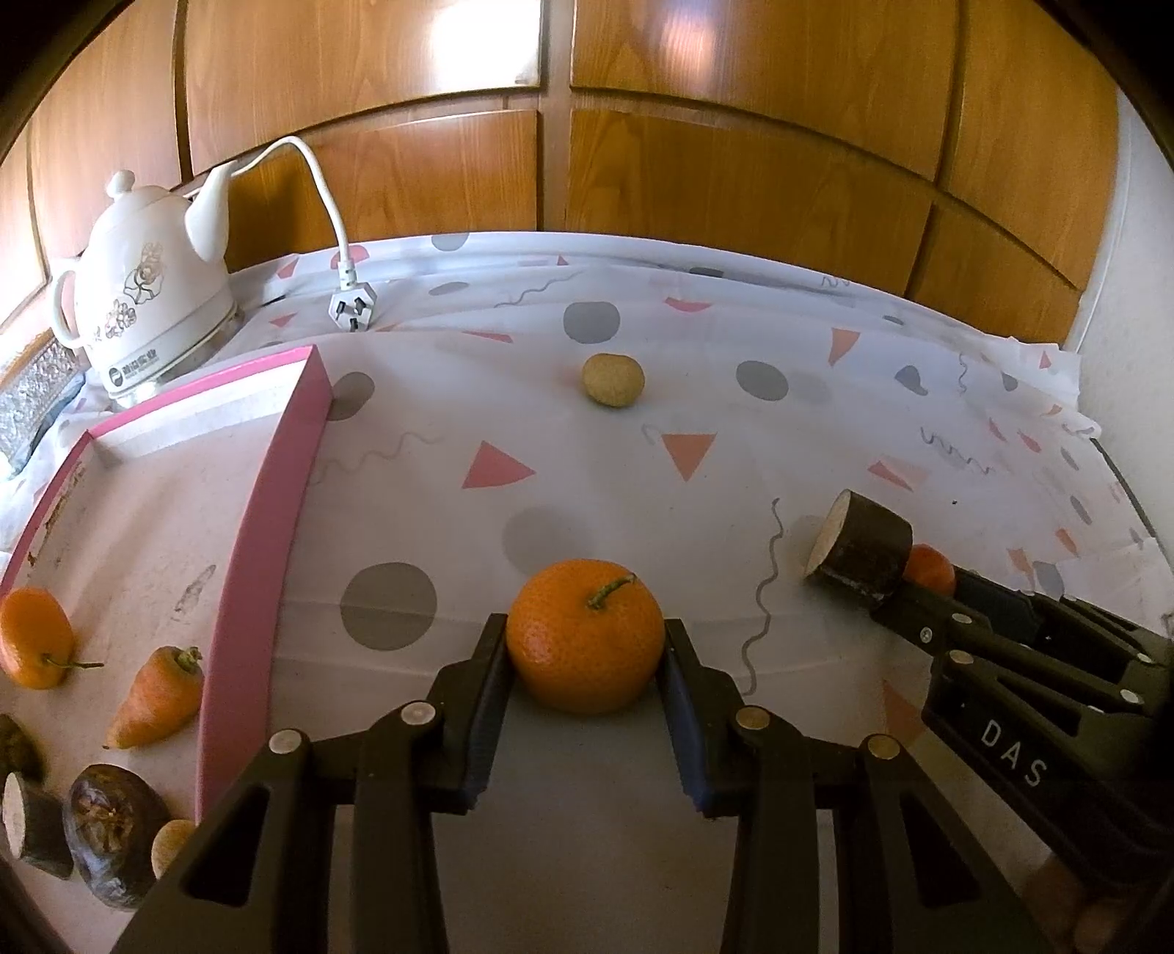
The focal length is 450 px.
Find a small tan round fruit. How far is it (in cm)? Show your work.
Pixel: (613, 380)
Edges: (581, 378), (644, 384)
Span in the image = sqrt((644 - 581)**2 + (384 - 378)**2) = 63 px
Physical span ~ 2.8 cm
Distance from the camera = focal length * physical span / span in the image = 450 * 2.8 / 63 = 20.0 cm
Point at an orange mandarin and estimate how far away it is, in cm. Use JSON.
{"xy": [585, 635], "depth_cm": 9.5}
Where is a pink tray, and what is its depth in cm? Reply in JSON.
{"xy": [250, 544], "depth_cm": 10.1}
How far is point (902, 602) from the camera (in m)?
0.116
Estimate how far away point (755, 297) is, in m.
0.305
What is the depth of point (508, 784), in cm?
9.2
